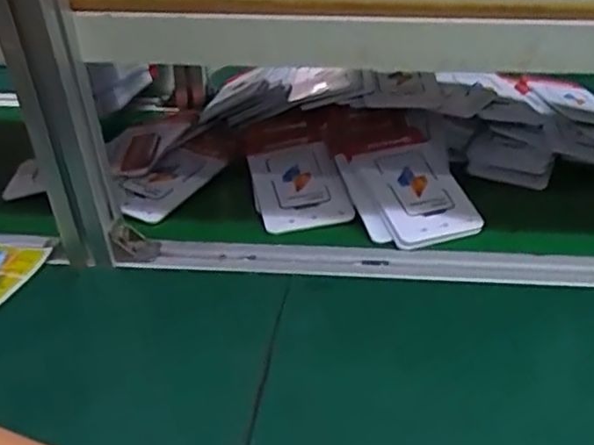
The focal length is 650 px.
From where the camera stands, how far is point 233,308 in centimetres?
55.1

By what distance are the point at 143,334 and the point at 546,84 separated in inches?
22.20

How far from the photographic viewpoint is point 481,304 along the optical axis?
530 mm

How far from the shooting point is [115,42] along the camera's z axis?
51.0cm

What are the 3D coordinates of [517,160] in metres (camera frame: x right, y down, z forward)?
(0.241, -0.068, 0.686)

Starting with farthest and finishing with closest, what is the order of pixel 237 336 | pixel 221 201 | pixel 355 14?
pixel 221 201, pixel 237 336, pixel 355 14

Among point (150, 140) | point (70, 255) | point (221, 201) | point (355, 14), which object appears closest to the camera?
point (355, 14)

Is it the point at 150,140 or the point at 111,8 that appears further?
the point at 150,140

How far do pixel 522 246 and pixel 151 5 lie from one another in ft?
1.226

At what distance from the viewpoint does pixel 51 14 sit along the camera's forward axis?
49.0 centimetres

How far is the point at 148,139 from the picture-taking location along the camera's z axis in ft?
2.488

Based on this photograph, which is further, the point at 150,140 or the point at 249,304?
the point at 150,140

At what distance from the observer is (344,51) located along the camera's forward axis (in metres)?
0.485

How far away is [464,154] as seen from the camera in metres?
0.707

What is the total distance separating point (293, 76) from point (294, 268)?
0.980 feet

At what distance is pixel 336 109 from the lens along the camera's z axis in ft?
2.388

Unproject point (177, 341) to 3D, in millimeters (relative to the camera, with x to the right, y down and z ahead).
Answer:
(-99, 100, 549)

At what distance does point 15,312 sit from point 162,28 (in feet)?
0.857

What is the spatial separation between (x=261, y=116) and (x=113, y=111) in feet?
0.667

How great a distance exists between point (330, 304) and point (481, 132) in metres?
0.306

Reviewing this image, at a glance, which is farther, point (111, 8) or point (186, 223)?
point (186, 223)

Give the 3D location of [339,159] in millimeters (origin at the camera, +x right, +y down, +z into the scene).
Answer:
(44, -65, 661)

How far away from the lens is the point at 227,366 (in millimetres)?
517
